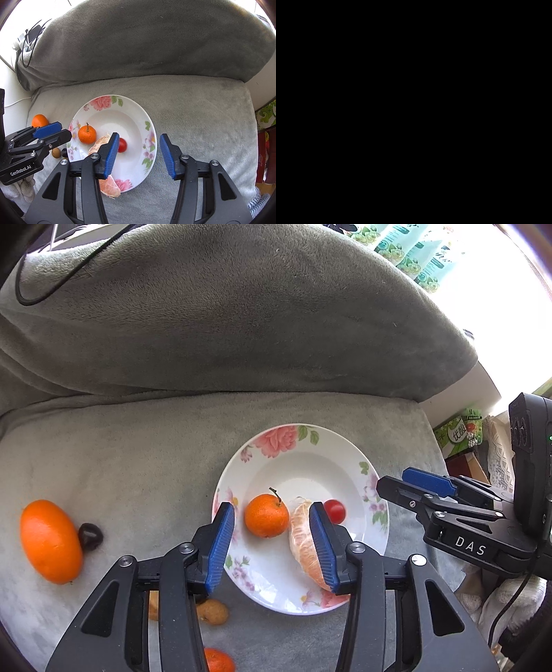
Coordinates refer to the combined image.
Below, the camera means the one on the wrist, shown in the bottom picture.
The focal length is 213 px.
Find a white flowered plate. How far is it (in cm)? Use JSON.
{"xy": [345, 444], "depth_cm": 21.7}
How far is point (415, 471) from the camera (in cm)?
17.4
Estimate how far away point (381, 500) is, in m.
0.21
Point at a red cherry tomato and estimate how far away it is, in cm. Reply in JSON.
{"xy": [335, 511], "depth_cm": 19.0}
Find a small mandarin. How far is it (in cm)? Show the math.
Position in the image: (266, 515)
Endpoints: (247, 528), (285, 504)
Apparent size = √((285 - 247)² + (528 - 504)²) = 45 px
Real size ≈ 3.6 cm
Depth = focal length × real size / apparent size = 213 × 3.6 / 45 = 17.0 cm
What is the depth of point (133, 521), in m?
0.15
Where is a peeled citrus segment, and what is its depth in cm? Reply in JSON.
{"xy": [302, 534], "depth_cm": 16.6}
